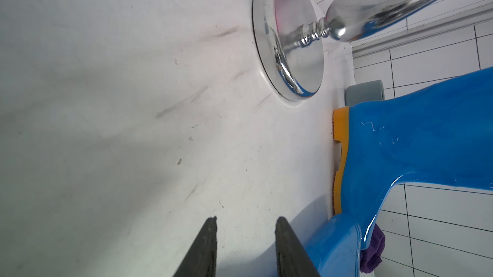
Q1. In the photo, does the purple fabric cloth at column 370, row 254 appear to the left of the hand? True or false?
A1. false

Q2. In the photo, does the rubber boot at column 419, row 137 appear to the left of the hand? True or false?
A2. false

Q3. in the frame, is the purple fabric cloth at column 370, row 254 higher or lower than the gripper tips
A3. lower

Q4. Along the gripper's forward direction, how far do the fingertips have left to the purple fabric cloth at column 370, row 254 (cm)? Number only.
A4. 14.4

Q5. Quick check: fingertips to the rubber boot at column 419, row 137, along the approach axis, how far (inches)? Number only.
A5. 6.8

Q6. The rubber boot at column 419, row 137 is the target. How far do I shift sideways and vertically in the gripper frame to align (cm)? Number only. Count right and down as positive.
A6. 27.3, 5.6

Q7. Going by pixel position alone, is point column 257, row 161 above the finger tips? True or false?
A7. true

